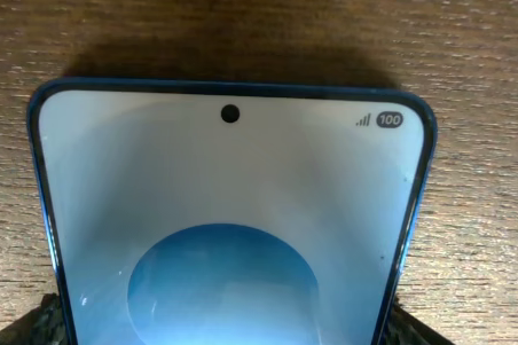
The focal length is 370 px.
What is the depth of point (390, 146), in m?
0.067
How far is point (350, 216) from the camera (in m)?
0.073
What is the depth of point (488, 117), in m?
0.077
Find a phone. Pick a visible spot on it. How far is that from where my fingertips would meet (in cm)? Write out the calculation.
Where the fingertips would meet: pixel (228, 320), depth ≈ 9.5 cm
Phone: pixel (233, 189), depth ≈ 7.2 cm
Ahead = object depth - fingertip depth = 7.2 - 9.5 = -2.3 cm
Right of the fingertips ≈ 0.1 cm
Down from the fingertips ≈ -3.4 cm
Straight-line distance = √(ahead² + right² + down²) = √((-2.3)² + 0.1² + (-3.4)²) = 4.1 cm
